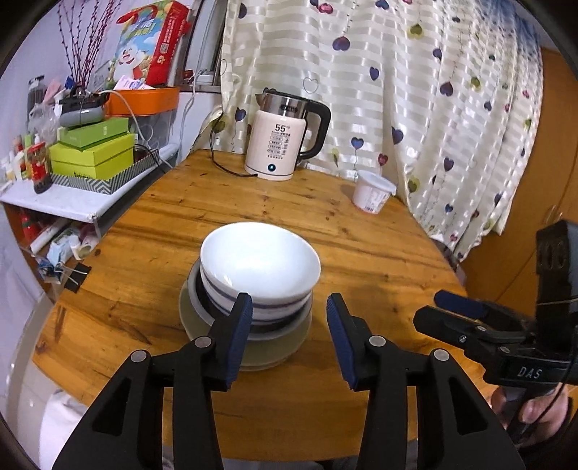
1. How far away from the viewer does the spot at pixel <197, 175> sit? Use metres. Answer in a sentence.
The spot at pixel <197, 175> has a depth from the camera of 0.517 m.
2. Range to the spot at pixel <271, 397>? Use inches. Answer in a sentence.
The spot at pixel <271, 397> lies at roughly 7.5 in from the camera.
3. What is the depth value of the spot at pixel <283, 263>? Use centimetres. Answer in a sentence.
The estimated depth of the spot at pixel <283, 263> from the camera is 23.7 cm.
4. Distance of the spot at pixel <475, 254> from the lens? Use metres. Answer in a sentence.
The distance between the lens and the spot at pixel <475, 254> is 0.862 m.
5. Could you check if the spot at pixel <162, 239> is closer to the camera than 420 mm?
yes
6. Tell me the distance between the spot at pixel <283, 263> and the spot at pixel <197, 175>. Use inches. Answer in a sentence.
A straight line from the spot at pixel <283, 263> to the spot at pixel <197, 175> would be 16.1 in long.
